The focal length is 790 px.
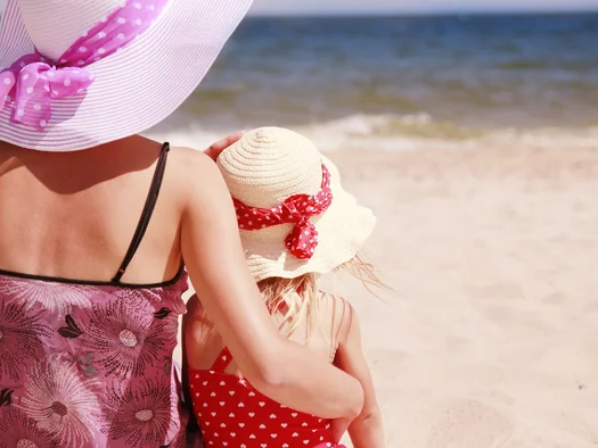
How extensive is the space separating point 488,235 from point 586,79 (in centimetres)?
1084

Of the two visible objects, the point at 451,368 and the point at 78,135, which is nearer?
the point at 78,135

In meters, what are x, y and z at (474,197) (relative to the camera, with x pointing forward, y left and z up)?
(5.69, -1.26, 0.19)

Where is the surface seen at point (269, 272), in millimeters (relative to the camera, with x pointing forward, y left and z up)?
(1791, 67, -110)

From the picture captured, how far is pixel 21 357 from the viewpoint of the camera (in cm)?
140

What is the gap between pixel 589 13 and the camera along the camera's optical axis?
130 feet

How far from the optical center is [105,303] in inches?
52.6

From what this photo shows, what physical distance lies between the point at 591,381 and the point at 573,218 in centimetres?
224

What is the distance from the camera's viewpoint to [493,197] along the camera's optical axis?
5.69 meters

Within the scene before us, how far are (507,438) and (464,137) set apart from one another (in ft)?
23.0

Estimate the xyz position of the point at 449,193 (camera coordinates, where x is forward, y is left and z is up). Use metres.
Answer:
(5.80, -1.10, 0.22)

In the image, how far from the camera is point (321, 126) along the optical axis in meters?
10.2

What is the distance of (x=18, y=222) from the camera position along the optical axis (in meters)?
1.28

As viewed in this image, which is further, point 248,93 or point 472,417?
point 248,93

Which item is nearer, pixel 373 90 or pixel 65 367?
pixel 65 367

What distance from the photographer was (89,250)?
1286 millimetres

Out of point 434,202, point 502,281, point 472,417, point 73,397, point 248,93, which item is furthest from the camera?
point 248,93

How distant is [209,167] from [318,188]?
598 mm

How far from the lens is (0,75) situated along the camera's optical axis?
1.27 m

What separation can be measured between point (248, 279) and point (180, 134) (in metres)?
8.41

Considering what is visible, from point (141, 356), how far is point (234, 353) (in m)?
0.25

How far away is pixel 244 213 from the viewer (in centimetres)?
180

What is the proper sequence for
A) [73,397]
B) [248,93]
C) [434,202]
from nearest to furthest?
[73,397] → [434,202] → [248,93]
